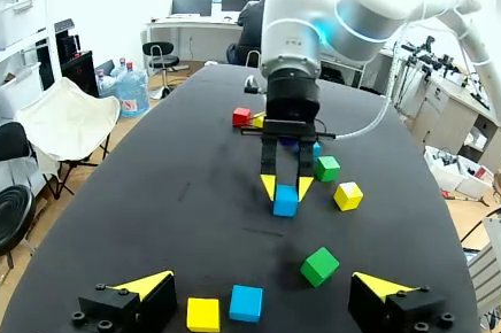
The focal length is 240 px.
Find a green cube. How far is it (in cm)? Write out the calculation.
Location: (321, 263)
Opposite edges: (307, 279), (331, 254)
Size in pixels = √((331 − 307)² + (279 − 254)²) = 35 px
Real size ≈ 4.0 cm
Depth = focal length × real size ÷ size in pixels = 240 × 4.0 ÷ 35 = 27.4 cm
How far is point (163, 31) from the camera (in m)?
2.588
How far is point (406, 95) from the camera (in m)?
2.147
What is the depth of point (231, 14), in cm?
243.5
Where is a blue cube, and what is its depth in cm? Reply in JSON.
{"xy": [246, 300], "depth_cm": 22.1}
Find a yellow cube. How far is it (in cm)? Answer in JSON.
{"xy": [348, 194], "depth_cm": 34.4}
